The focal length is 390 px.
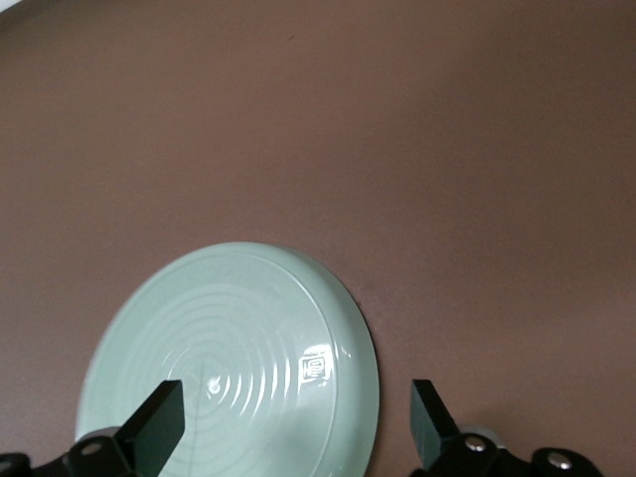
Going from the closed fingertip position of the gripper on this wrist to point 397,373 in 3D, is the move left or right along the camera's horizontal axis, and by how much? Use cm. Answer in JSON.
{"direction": "right", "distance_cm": 5.0}

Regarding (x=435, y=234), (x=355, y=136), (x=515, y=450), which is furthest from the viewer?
(x=355, y=136)

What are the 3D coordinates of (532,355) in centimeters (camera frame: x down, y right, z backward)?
(5.3, 9.9, -17.9)

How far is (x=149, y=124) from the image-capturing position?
33.1cm

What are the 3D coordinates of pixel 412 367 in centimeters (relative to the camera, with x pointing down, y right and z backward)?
(6.3, 4.7, -19.5)

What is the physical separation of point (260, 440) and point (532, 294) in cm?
15.0

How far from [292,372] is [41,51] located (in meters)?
0.491

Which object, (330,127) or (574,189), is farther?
(330,127)

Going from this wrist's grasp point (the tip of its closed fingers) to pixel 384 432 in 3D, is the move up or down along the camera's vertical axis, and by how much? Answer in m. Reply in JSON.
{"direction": "down", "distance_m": 0.032}

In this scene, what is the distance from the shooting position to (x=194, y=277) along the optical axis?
0.232 meters

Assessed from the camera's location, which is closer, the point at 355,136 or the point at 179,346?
the point at 179,346

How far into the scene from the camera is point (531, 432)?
6.67 inches

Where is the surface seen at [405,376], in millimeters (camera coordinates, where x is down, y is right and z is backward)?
(68, 43, -195)

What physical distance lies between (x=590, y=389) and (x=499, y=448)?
96 millimetres

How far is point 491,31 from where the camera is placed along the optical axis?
0.815ft

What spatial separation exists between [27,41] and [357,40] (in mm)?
428

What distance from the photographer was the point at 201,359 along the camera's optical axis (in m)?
0.210

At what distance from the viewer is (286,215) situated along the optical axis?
252 millimetres

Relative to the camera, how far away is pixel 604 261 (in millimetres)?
183

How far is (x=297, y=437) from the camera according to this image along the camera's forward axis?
0.180 meters

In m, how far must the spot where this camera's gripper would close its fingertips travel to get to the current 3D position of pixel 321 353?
0.029

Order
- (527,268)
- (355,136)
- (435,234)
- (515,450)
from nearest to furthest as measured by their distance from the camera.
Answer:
(515,450)
(527,268)
(435,234)
(355,136)

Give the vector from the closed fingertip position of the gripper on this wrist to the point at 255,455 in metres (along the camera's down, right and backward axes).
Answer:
(0.040, -0.021, -0.019)

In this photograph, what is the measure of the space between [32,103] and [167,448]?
1.426 feet

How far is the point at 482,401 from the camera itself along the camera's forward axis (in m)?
0.180

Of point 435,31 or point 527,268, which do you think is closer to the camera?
point 527,268

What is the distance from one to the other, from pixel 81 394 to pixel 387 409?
0.184 meters
